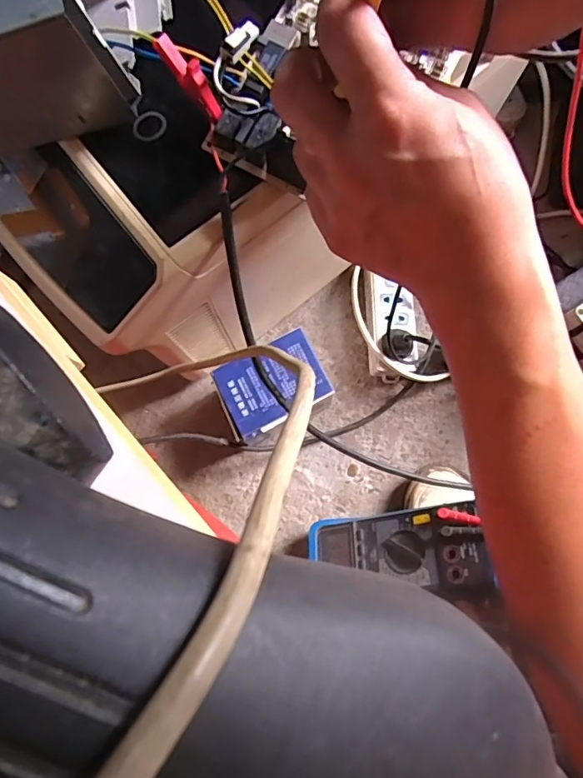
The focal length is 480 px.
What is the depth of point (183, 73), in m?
0.292
